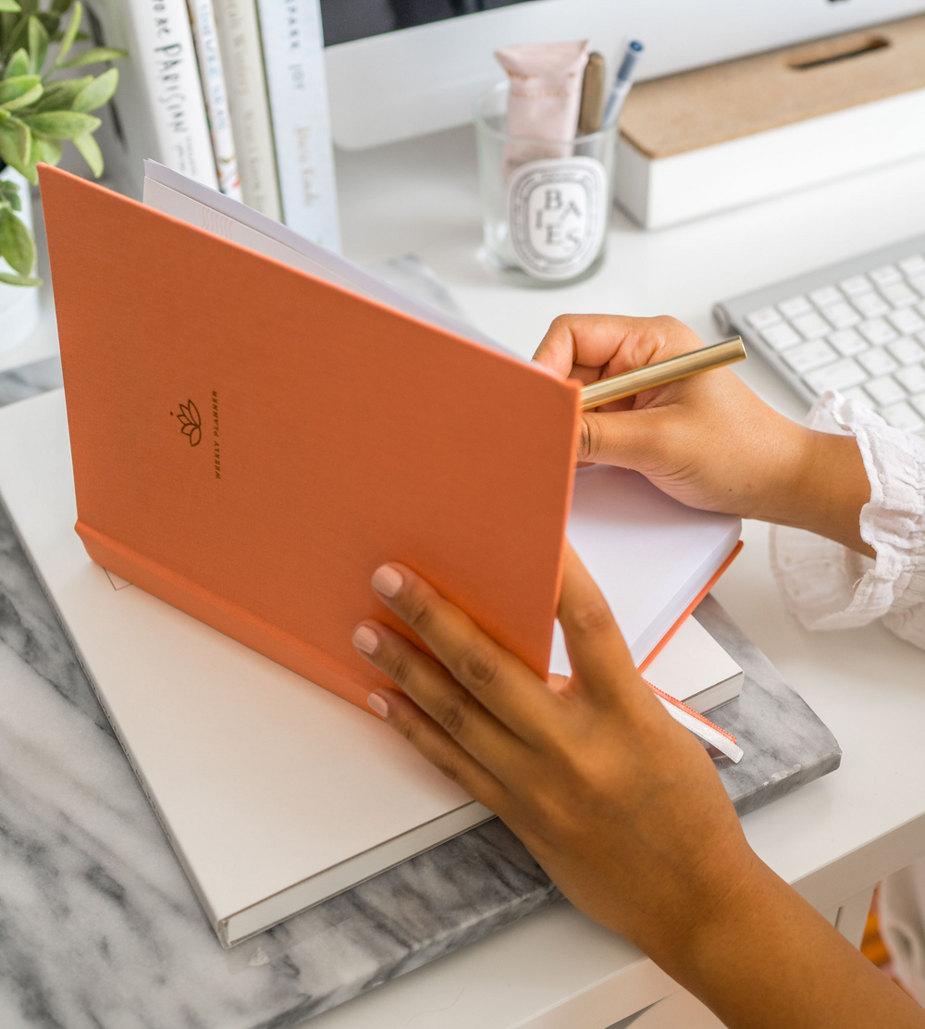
How wide do my fingers need to spread to hold the glass pen cup at [542, 198]?
7.3cm
Give me the longest visible dimension of the glass pen cup at [542, 198].
11.2cm
how far away is the pen in cup at [622, 81] from the camera in this shot
79.6cm
Jaw opening for the pink pouch?
3.6cm
Set the gripper width for the pen in cup at [622, 81]: how wide is it?
1.0cm
Tell me if the orange notebook cover would slide into a 8cm opening without touching the sides.
no
Any idea how wide the gold pen at [661, 373] is?
1.0cm
Taking depth into account, what's the distance between the glass pen cup at [542, 198] and the pen in cup at [622, 81]?
7.4cm
